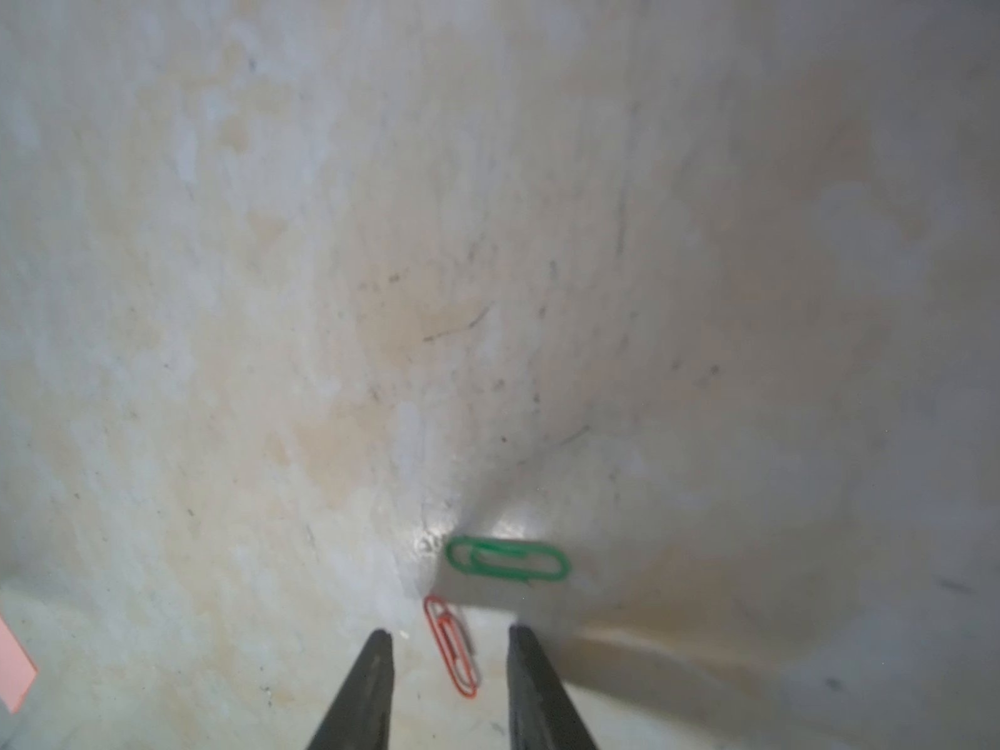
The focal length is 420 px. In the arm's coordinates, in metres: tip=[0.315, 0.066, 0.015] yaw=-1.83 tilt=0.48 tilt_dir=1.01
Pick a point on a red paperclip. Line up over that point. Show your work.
Red paperclip: pixel (452, 645)
Going straight down, the gripper lands at: (465, 624)
Error right in the picture ≈ -0.003 m
Error up in the picture ≈ -0.008 m
Picture right, in the arm's axes = (cos(yaw), sin(yaw)) = (cos(-1.83), sin(-1.83)) = (-0.256, -0.967)
Picture up, in the arm's axes = (-sin(yaw), cos(yaw)) = (0.967, -0.256)
Move = error right * picture right + error up * picture up = -0.003 * (-0.256, -0.967) + (-0.008) * (0.967, -0.256) = (-0.007, 0.005) m
New position = tip + move = (0.315, 0.066) + (-0.007, 0.005) = (0.308, 0.071) m
Distance to move = sqrt((-0.007)^2 + 0.005^2) = 0.009 m
Already lined up (within 0.02 m)? 0.009 < 0.02, so yes
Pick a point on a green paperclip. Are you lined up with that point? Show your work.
Green paperclip: pixel (507, 557)
Going straight down, the gripper lands at: (465, 624)
Error right in the picture ≈ 0.010 m
Error up in the picture ≈ 0.021 m
Picture right, in the arm's axes = (cos(yaw), sin(yaw)) = (cos(-1.83), sin(-1.83)) = (-0.256, -0.967)
Picture up, in the arm's axes = (-sin(yaw), cos(yaw)) = (0.967, -0.256)
Move = error right * picture right + error up * picture up = 0.010 * (-0.256, -0.967) + 0.021 * (0.967, -0.256) = (0.018, -0.015) m
New position = tip + move = (0.315, 0.066) + (0.018, -0.015) = (0.333, 0.051) m
Distance to move = sqrt(0.018^2 + (-0.015)^2) = 0.023 m
Lined up (within 0.02 m)? 0.023 >= 0.02, so no
